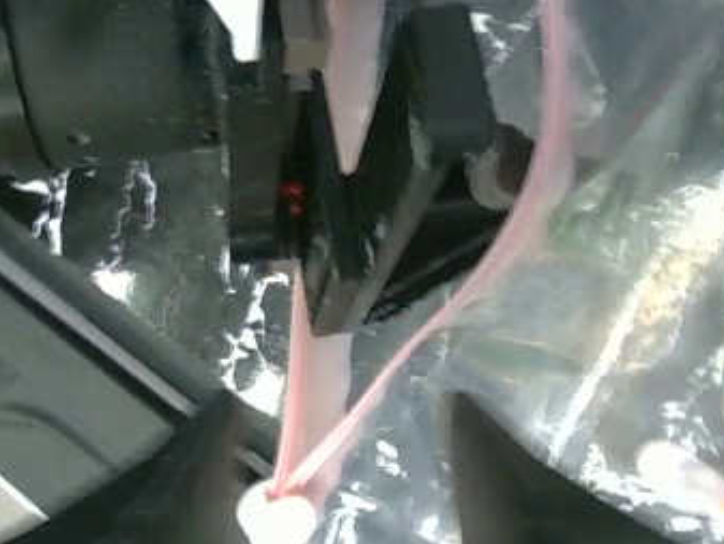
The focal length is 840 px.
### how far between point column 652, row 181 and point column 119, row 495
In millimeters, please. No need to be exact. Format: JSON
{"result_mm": 230}

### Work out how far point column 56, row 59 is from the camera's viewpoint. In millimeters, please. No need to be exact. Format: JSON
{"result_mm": 137}

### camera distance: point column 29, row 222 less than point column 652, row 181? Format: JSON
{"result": false}

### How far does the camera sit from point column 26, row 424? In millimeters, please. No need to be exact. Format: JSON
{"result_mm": 465}

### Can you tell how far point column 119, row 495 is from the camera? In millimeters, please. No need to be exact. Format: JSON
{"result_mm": 95}

